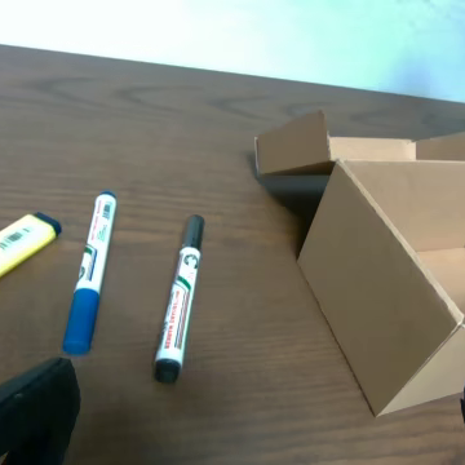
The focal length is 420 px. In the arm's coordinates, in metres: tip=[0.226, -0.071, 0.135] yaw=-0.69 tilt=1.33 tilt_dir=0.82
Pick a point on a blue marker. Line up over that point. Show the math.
Blue marker: at (91, 273)
Where the gripper would land: below the image
Offset right in the image ~ -0.084 m
Offset up in the image ~ 0.138 m
Image right, in the arm's axes = (cos(yaw), sin(yaw)) = (cos(-0.69), sin(-0.69)) = (0.771, -0.637)
Image up, in the arm's axes = (-sin(yaw), cos(yaw)) = (0.637, 0.771)
Move = offset right * image right + offset up * image up = -0.084 * (0.771, -0.637) + 0.138 * (0.637, 0.771) = (0.023, 0.160) m
Goal = tip + move = (0.226, -0.071) + (0.023, 0.160) = (0.249, 0.089) m
Length of the move = sqrt(0.023**2 + 0.160**2) = 0.162 m
Lined up to begin with (within 0.02 m)? 0.162 >= 0.02, so no
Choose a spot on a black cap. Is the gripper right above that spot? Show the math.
Black cap: at (194, 230)
Where the gripper would land: below the image
Offset right in the image ~ -0.025 m
Offset up in the image ~ 0.197 m
Image right, in the arm's axes = (cos(yaw), sin(yaw)) = (cos(-0.69), sin(-0.69)) = (0.771, -0.637)
Image up, in the arm's axes = (-sin(yaw), cos(yaw)) = (0.637, 0.771)
Move = offset right * image right + offset up * image up = -0.025 * (0.771, -0.637) + 0.197 * (0.637, 0.771) = (0.106, 0.168) m
Goal = tip + move = (0.226, -0.071) + (0.106, 0.168) = (0.332, 0.097) m
Length of the move = sqrt(0.106**2 + 0.168**2) = 0.199 m
Lined up (within 0.02 m)? 0.199 >= 0.02, so no
